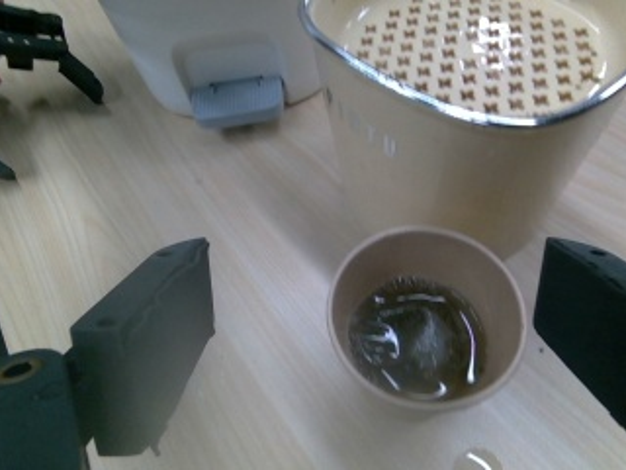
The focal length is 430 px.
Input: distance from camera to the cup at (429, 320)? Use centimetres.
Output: Its depth is about 19.2 centimetres.
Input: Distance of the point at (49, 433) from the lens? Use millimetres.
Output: It's about 51 millimetres away.
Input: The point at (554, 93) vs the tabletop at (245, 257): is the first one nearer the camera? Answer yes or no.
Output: yes
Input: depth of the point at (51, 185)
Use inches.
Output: Around 13.1 inches.
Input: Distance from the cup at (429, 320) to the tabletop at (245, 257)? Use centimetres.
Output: I'd say 13.1 centimetres.
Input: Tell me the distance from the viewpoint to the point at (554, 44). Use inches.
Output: I'd estimate 7.9 inches.
